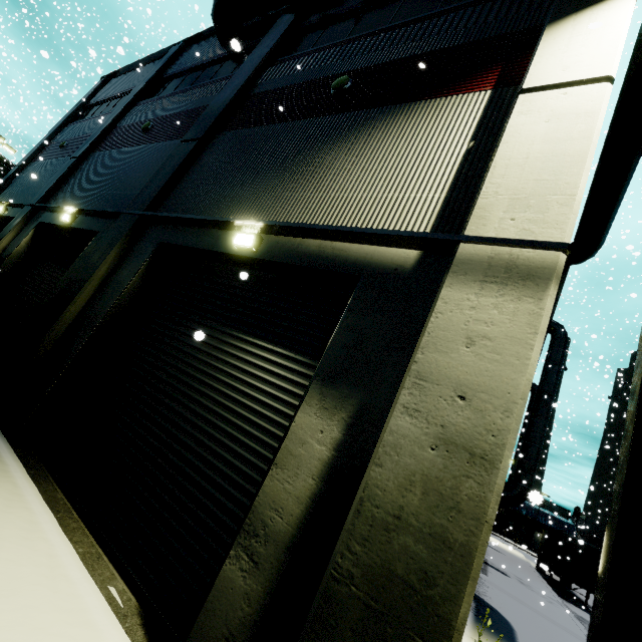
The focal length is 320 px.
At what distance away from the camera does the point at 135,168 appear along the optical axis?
9.74 metres

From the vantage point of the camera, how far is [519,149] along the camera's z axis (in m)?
3.77

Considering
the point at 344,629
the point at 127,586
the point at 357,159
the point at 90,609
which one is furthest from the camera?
the point at 357,159

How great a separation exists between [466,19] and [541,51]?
2.51m

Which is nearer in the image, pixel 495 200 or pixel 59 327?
pixel 495 200

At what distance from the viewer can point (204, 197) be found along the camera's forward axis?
6.98 metres

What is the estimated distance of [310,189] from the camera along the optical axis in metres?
5.49

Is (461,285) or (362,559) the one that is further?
(461,285)

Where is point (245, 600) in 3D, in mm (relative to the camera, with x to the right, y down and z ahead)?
(-683, 2521, 2896)

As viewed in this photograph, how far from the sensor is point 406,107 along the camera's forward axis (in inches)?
215

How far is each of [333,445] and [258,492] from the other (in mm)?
938

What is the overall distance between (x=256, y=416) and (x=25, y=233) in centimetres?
1268

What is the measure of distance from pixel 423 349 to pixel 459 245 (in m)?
1.27

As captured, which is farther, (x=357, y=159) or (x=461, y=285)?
(x=357, y=159)

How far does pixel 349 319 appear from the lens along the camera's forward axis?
3.88 m

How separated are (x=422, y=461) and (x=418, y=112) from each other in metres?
5.31

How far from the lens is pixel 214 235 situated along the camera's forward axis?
6.07 m

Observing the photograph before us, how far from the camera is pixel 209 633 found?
114 inches

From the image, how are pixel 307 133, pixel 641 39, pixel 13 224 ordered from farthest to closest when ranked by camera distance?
pixel 13 224, pixel 641 39, pixel 307 133

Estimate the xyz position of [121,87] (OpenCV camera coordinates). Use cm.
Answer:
(-1031, -1208, 1662)

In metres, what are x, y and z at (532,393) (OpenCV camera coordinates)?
(21.54, 7.42, 32.75)

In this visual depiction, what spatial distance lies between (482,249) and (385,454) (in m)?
2.29

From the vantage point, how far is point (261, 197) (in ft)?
19.7
